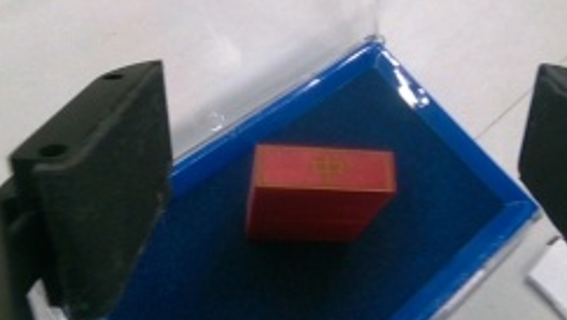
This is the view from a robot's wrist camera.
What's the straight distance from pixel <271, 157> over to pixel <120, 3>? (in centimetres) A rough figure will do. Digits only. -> 12
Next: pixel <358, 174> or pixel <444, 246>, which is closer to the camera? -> pixel <358, 174>
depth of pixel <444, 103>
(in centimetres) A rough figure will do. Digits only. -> 19
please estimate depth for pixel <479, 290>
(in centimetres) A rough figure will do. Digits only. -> 17
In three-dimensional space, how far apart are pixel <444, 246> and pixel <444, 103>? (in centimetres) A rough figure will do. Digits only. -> 6
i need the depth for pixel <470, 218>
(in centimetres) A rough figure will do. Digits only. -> 16
